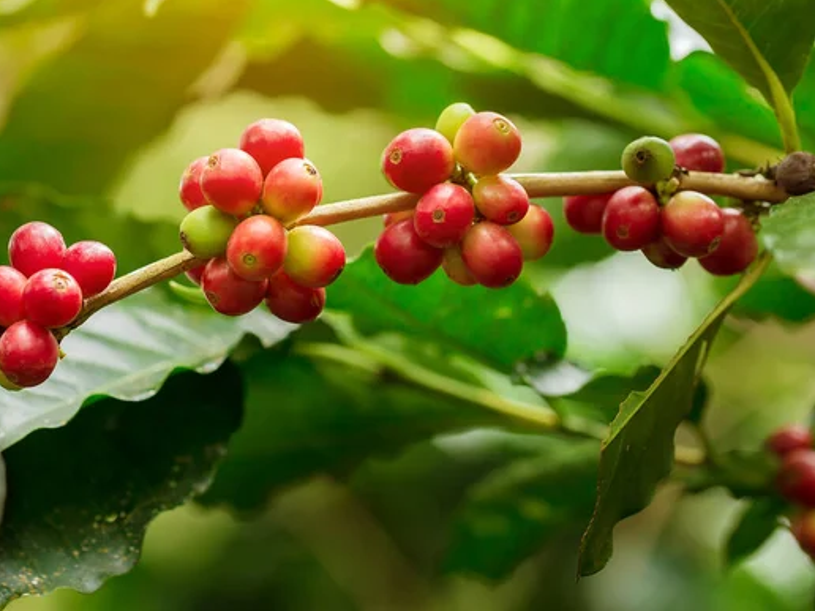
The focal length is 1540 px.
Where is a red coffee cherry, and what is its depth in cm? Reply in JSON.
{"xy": [417, 160], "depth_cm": 32.7}
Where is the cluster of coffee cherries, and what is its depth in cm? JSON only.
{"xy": [259, 226], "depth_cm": 31.5}
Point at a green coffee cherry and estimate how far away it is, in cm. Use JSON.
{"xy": [206, 232], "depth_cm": 32.2}
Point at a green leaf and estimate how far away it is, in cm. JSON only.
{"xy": [116, 362], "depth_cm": 38.7}
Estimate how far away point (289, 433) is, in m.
0.504
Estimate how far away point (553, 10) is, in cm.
47.2
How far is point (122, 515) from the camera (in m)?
0.382
